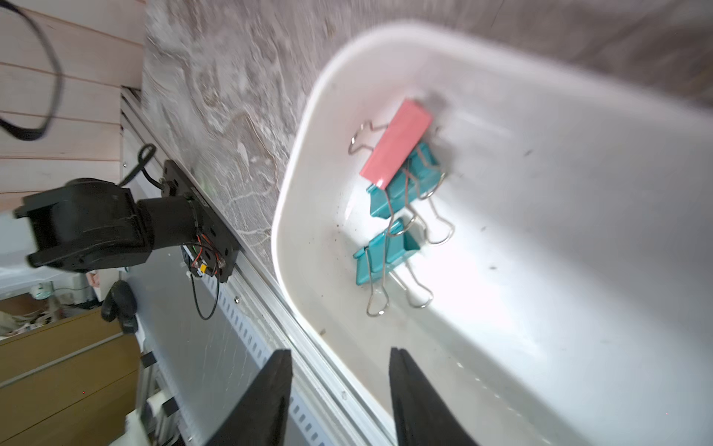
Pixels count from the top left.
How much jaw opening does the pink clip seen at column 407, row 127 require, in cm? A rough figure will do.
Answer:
2 centimeters
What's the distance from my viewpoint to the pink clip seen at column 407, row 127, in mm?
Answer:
143 millimeters
